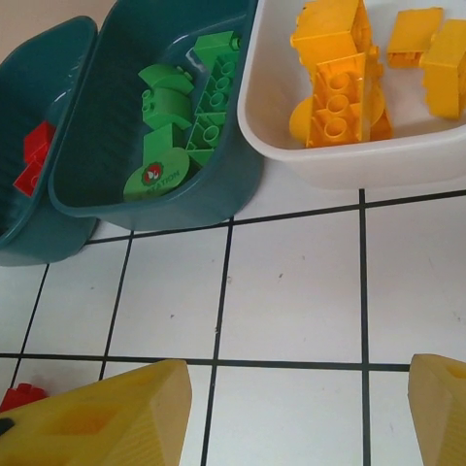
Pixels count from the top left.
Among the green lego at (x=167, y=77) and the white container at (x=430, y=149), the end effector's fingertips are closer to the white container.
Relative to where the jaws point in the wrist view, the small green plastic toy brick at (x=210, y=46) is 73 mm up.
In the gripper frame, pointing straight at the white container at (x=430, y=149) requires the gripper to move up.
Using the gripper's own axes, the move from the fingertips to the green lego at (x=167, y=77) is 112 mm left, 48 mm up and 300 mm forward.
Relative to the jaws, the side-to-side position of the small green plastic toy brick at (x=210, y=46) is 70 mm left.
